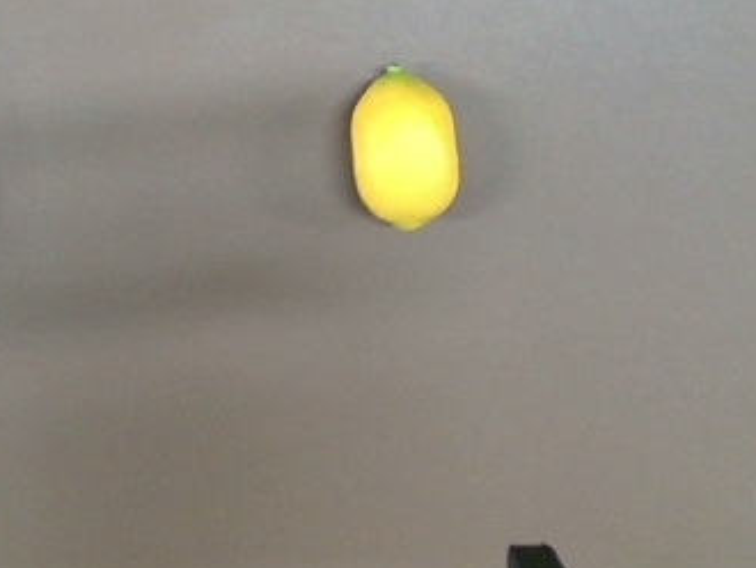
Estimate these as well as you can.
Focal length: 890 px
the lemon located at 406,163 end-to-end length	9 centimeters.
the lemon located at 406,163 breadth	5 centimeters.
